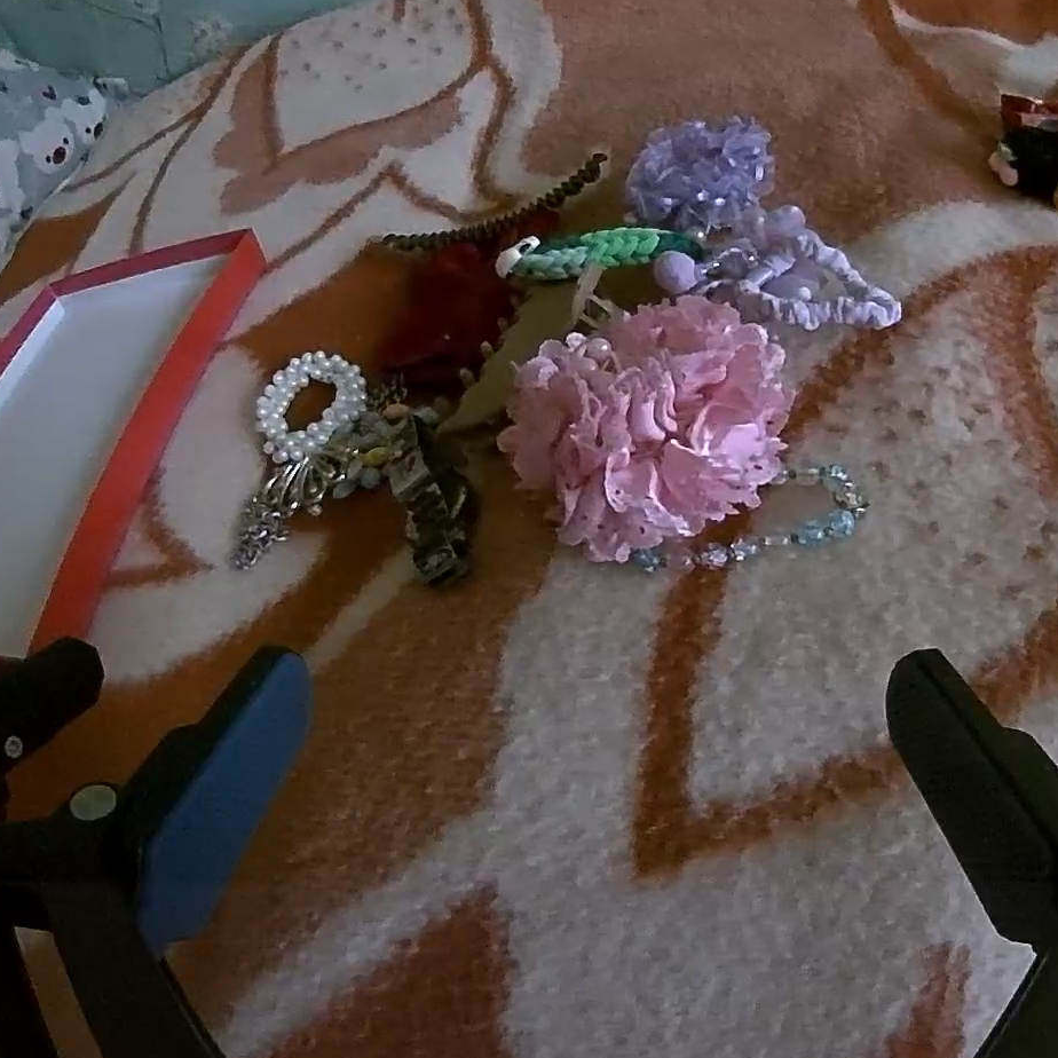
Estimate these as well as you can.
Operator: Suppose someone stood far beyond both objects, looking straight back toward the camera. Which would be farther from them, the pink puffy flower at pixel column 646, row 426 or the purple flower at pixel column 696, row 173?
(A) the pink puffy flower
(B) the purple flower
Robot: (A)
Operator: If the camera had to dodge the purple flower at pixel column 696, row 173, which way should it dodge, right or left?
(A) right
(B) left
Robot: (B)
